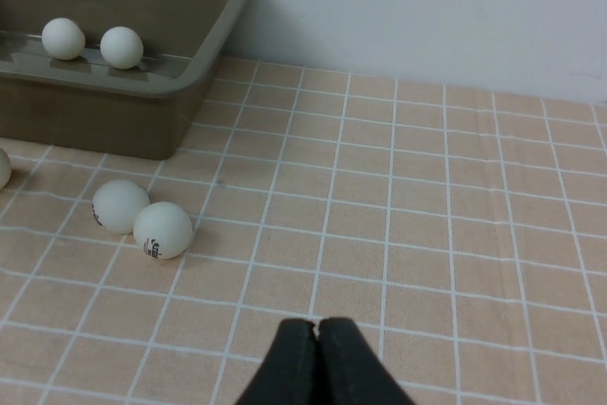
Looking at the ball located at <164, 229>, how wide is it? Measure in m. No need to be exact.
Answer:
roughly 0.04 m
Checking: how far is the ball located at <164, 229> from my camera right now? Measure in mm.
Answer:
That's 436 mm.
